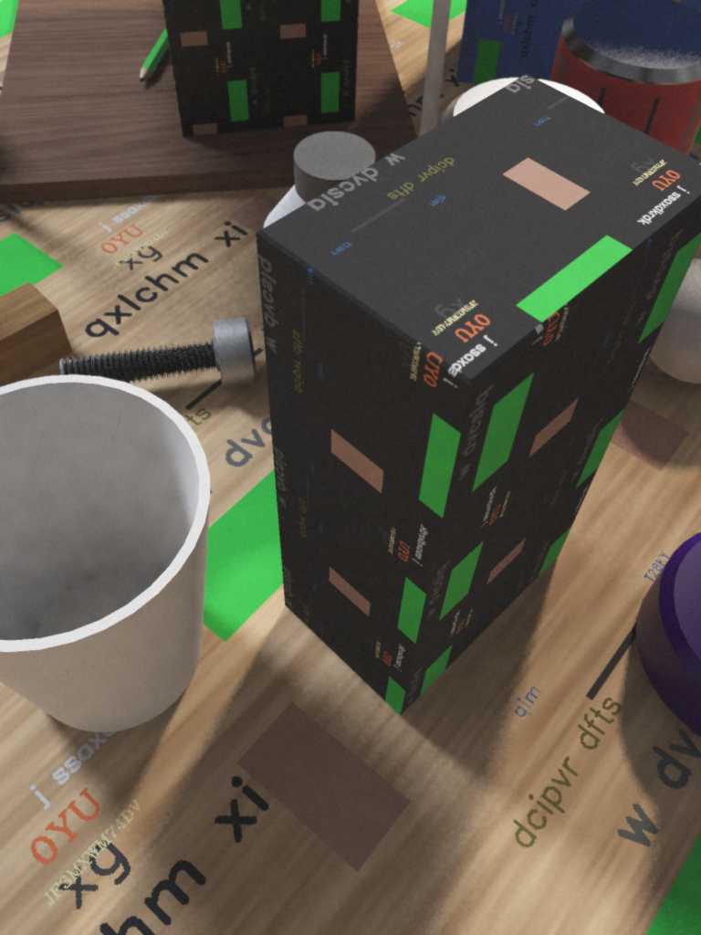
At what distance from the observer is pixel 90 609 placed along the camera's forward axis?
1.061ft

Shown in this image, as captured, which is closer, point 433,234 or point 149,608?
point 433,234

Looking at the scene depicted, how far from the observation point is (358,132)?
0.497 m

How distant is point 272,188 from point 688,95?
0.223 meters

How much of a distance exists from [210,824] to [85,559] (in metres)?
0.107

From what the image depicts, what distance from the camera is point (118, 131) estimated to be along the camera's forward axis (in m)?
0.492

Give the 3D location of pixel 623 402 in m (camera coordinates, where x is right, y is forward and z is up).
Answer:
(0.085, 0.264, 0.020)

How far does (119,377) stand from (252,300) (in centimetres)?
8.7

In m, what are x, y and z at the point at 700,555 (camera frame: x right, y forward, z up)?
(0.127, 0.309, -0.032)

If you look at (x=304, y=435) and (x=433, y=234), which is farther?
(x=304, y=435)

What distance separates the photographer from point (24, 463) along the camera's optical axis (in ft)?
0.915

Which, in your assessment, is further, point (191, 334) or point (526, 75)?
point (191, 334)

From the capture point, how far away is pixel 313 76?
0.475 m

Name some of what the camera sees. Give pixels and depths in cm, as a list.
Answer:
- bolt (139, 366): 37.7 cm
- box (460, 366): 16.3 cm

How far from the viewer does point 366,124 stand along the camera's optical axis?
50.2 centimetres

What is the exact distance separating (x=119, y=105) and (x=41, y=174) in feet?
0.249

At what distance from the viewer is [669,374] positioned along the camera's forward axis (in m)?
0.395

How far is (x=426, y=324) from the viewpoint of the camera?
0.169 metres
